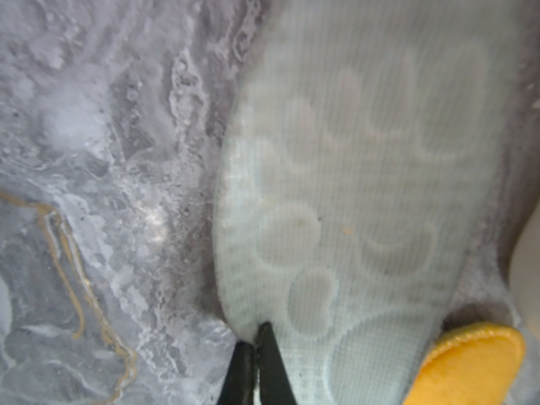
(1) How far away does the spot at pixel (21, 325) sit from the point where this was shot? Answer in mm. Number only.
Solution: 76
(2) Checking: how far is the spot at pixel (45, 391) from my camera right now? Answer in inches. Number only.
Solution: 3.3
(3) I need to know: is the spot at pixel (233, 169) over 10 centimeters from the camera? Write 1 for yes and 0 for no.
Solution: 0
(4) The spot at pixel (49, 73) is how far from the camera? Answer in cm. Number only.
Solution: 5.8
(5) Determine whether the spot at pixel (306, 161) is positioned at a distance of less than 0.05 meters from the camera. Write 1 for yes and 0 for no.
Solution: 0
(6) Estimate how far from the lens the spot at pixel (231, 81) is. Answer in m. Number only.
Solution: 0.066
